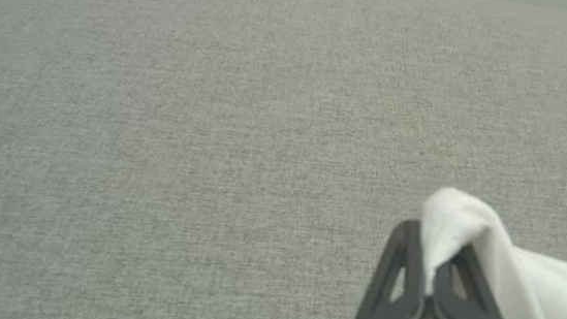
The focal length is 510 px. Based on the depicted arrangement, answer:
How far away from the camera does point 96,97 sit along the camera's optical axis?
25.2 centimetres

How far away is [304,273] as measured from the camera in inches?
6.93

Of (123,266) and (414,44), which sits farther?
(414,44)

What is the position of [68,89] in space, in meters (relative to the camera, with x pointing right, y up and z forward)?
(-0.094, 0.031, 0.258)

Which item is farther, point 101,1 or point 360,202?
point 101,1

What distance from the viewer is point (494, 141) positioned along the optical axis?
0.732ft

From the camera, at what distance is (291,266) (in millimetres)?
178

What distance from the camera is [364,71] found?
26.6cm

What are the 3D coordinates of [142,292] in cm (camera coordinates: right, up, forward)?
(-4.5, -4.3, 17.5)

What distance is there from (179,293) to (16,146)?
0.336ft

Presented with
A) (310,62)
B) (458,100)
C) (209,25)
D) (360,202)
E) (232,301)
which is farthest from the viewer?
(209,25)

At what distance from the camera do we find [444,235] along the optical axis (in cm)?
8.6

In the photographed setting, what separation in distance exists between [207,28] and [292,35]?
0.047 metres

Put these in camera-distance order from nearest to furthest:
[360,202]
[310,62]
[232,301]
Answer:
[232,301] → [360,202] → [310,62]

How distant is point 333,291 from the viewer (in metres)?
0.170

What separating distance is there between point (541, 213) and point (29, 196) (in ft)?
0.647

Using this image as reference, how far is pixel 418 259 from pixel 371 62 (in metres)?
0.204

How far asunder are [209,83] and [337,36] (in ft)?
0.271

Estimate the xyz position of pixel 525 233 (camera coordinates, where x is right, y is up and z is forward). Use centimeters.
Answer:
(9.4, -2.9, 18.2)

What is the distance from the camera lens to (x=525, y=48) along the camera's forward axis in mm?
297

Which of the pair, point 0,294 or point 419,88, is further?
point 419,88

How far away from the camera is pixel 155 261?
183 millimetres

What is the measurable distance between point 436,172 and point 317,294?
0.255ft
